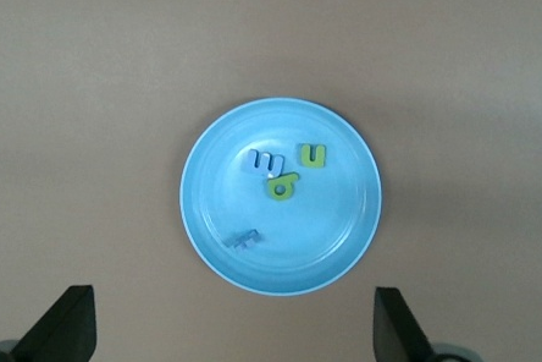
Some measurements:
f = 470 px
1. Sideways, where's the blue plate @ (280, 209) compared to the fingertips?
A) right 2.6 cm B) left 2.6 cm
A
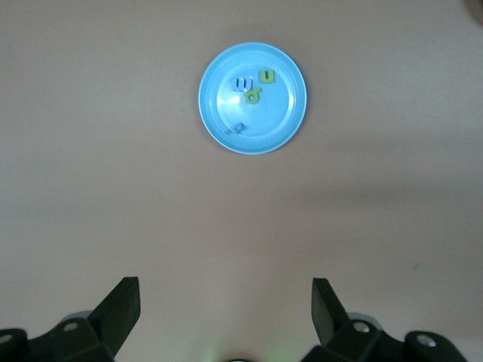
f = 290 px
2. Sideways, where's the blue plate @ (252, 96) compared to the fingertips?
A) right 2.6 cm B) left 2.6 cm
A
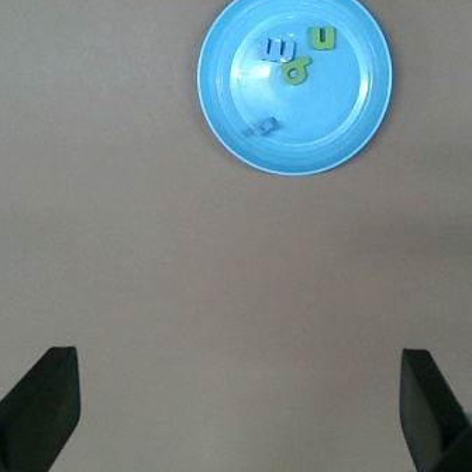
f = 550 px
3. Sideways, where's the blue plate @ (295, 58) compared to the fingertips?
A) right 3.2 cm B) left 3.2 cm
A
